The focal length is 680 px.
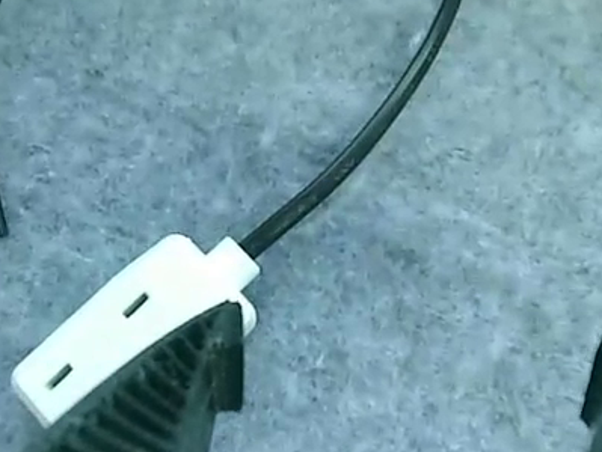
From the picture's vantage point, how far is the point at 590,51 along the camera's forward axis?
18.3cm

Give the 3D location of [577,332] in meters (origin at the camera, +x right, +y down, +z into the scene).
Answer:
(0.066, 0.025, 0.165)

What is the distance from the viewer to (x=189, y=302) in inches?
6.00

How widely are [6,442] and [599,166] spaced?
162 mm

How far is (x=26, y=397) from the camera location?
148 millimetres

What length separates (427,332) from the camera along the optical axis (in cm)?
16.7

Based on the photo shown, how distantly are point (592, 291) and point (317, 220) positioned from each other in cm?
6.9

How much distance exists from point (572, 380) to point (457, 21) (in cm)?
9.9

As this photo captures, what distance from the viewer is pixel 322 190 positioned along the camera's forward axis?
170 millimetres

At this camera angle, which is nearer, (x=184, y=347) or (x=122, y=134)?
(x=184, y=347)

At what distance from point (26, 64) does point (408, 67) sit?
10.8cm

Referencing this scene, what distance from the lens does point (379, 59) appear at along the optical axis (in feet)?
0.61

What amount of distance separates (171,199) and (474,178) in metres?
0.08

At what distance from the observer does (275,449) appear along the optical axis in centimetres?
16.2

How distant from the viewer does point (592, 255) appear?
0.17 m

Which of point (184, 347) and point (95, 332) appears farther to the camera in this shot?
point (95, 332)

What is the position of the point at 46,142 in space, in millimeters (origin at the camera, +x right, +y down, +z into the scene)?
(-70, -23, 186)

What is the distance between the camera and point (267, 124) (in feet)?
0.60

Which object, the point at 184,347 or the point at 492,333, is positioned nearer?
the point at 184,347

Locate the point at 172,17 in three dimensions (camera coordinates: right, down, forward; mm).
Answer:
(-37, -60, 193)

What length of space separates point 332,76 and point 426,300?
66mm
